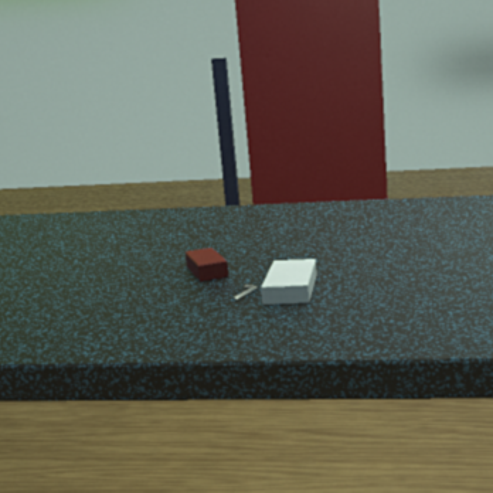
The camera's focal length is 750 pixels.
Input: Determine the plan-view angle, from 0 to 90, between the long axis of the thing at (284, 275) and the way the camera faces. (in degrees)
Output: 11°
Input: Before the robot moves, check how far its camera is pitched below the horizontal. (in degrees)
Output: 14°
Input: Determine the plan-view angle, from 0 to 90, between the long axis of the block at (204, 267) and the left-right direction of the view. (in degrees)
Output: 73°
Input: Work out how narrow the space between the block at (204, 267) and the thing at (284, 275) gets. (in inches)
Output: 1.8 inches
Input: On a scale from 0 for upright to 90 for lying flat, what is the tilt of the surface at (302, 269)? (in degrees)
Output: 89°
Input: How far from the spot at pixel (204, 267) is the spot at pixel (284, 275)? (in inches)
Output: 3.7 inches
